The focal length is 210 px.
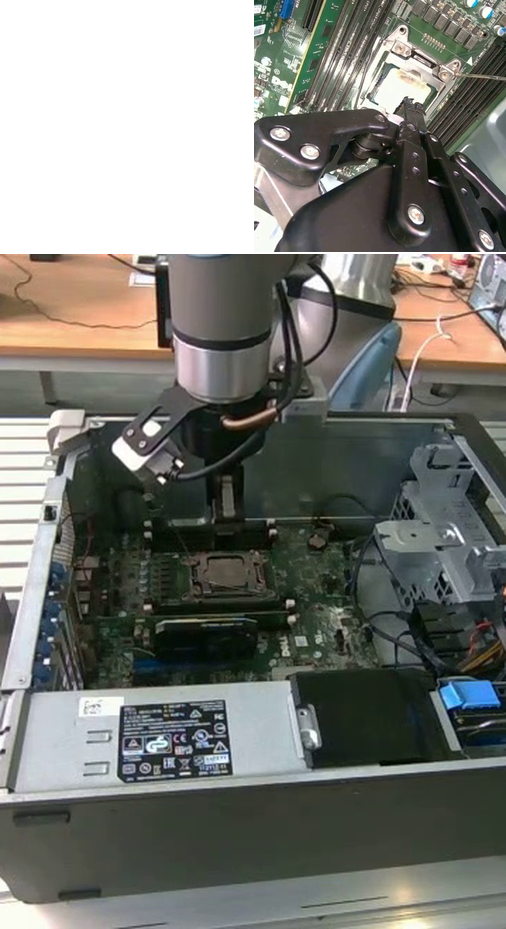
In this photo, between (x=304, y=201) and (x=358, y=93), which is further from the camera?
(x=358, y=93)

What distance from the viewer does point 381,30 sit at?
0.558ft

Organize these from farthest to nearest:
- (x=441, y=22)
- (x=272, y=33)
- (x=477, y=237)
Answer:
(x=272, y=33)
(x=441, y=22)
(x=477, y=237)

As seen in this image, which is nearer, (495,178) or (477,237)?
(477,237)

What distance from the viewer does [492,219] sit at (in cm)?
9.5

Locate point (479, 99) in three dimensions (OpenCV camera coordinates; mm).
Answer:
(98, -25, 197)

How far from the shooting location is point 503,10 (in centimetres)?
15.6

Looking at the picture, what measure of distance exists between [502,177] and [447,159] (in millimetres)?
94

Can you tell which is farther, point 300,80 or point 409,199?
point 300,80

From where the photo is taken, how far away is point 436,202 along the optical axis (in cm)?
7.9

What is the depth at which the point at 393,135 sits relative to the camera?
11.4 cm

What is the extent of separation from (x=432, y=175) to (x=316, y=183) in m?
0.055

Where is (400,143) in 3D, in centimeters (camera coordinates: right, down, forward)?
(1.0, 0.8, 9.9)

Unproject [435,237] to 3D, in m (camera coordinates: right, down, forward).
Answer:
(0.018, 0.035, 0.065)

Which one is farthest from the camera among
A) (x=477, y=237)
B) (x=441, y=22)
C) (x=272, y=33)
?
(x=272, y=33)

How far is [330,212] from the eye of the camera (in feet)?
0.189

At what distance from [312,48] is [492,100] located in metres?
0.167

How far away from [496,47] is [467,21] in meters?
0.034

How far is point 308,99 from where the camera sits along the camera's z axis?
20.5 centimetres

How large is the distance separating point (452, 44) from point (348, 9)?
0.089 metres

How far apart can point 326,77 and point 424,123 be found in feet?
0.338

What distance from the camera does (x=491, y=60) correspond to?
176 millimetres

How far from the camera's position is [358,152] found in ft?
0.355
